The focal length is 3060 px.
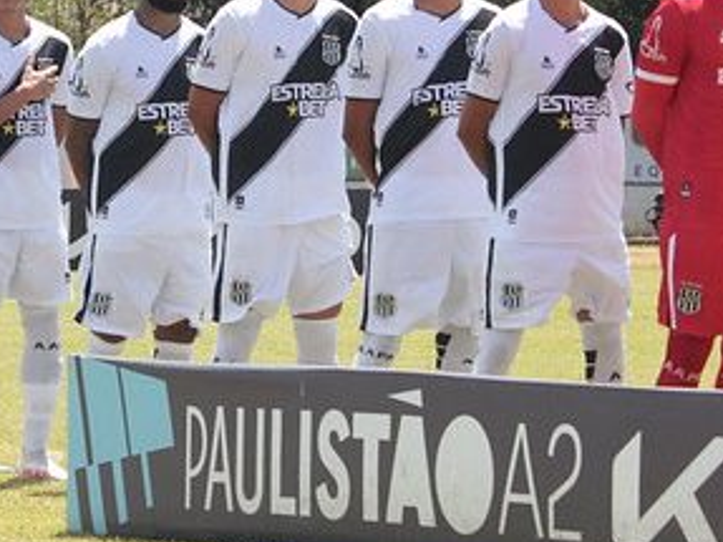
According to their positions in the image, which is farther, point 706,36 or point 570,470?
point 706,36

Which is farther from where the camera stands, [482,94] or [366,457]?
[482,94]

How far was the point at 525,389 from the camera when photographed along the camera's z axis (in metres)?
10.2

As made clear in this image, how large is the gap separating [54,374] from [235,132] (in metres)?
1.55

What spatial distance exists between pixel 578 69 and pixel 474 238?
963 mm

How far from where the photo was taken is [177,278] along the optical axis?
13.9 m

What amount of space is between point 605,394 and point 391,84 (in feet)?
12.8

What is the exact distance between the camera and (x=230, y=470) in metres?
10.9

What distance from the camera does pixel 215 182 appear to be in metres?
13.9

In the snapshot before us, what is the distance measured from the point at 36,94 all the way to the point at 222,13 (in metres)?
0.91

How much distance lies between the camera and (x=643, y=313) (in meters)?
30.9

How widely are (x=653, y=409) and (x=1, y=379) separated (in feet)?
38.1

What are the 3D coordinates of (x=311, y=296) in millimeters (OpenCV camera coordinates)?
(-226, 113, 13768)

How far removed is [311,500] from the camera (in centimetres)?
1067

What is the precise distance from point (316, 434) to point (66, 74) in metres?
3.91

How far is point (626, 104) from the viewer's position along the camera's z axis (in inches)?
528

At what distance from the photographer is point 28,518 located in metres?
12.1

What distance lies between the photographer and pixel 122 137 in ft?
45.4

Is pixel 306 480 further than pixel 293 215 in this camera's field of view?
No

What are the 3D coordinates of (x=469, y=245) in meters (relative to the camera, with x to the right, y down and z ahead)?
(0.48, -0.11, 13.60)

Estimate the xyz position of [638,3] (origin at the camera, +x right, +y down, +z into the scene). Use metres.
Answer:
(5.11, -4.94, 56.95)
